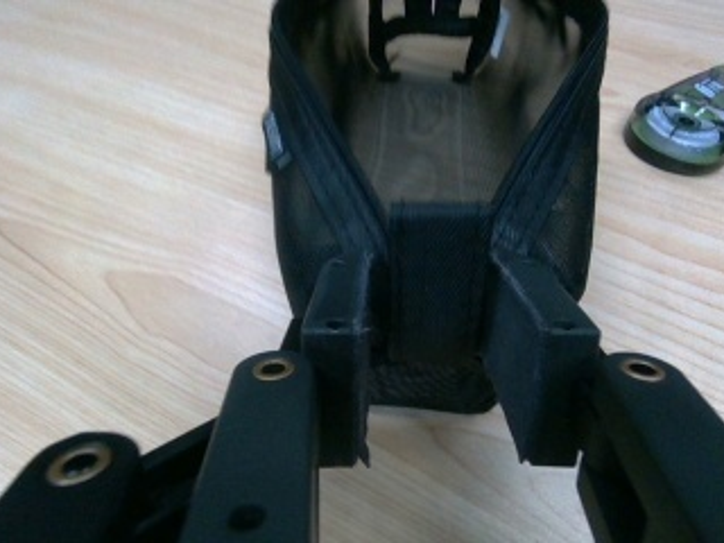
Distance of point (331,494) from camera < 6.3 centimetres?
no

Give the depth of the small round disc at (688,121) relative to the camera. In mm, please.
225 millimetres from the camera.

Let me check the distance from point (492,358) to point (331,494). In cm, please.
I'd say 7.3 centimetres.

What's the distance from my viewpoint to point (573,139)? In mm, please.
It's 118 millimetres away.

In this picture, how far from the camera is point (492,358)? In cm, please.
9.2 centimetres or so.

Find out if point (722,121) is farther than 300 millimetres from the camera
no

